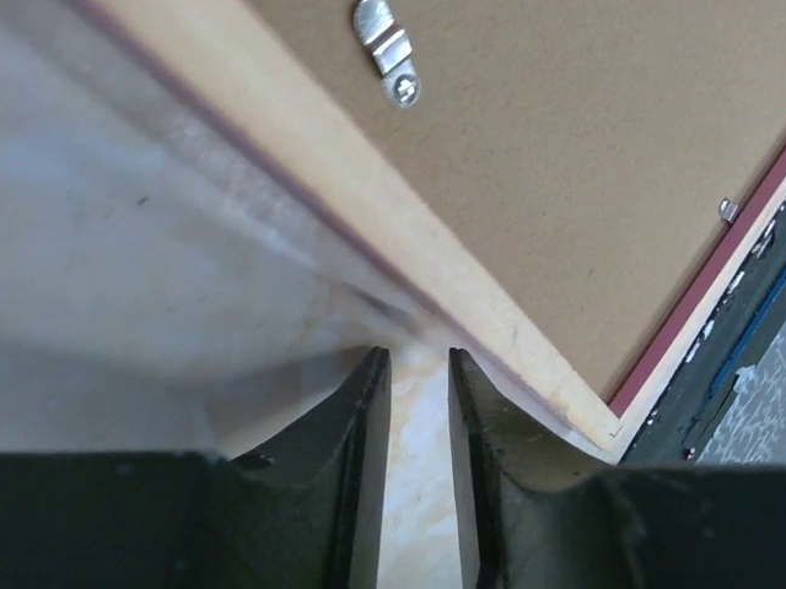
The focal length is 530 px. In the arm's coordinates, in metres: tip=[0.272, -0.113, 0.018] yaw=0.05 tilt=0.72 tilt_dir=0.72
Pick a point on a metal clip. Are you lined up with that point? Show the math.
Metal clip: at (382, 36)
Going straight down, the gripper lands at: (399, 348)
Gap right in the picture: about -0.013 m
Gap up in the picture: about 0.083 m
Picture right, in the arm's axes = (cos(yaw), sin(yaw)) = (cos(0.05), sin(0.05)) = (0.999, 0.050)
Picture up, in the arm's axes = (-sin(yaw), cos(yaw)) = (-0.050, 0.999)
Move = gap right * picture right + gap up * picture up = -0.013 * (0.999, 0.050) + 0.083 * (-0.050, 0.999) = (-0.017, 0.082) m
New position = tip + move = (0.272, -0.113) + (-0.017, 0.082) = (0.255, -0.031) m
Length of the move = sqrt((-0.017)^2 + 0.082^2) = 0.084 m
Lined up (within 0.02 m)? 0.084 >= 0.02, so no
